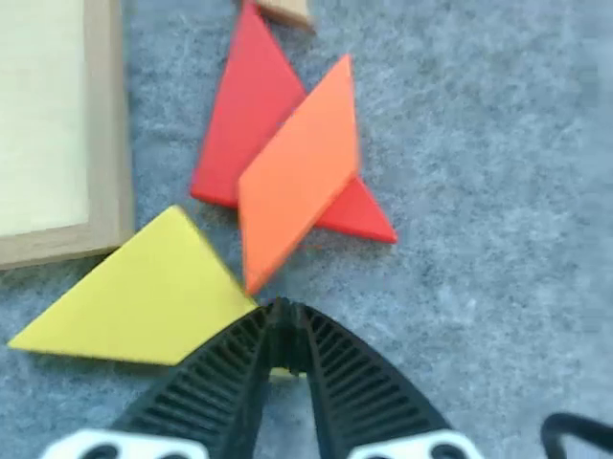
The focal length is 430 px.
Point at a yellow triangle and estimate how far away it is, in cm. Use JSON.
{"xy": [145, 306], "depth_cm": 13.4}
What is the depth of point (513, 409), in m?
0.128
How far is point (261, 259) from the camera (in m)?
0.124
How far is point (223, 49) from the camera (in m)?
0.155
